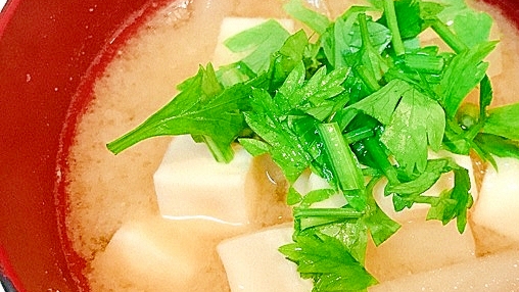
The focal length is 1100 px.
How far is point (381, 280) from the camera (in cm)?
17.7
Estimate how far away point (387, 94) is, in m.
0.170
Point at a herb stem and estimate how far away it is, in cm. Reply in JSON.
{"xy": [393, 27], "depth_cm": 18.2}
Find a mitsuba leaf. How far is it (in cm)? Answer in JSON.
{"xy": [197, 114], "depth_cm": 17.4}
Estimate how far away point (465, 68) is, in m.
0.175
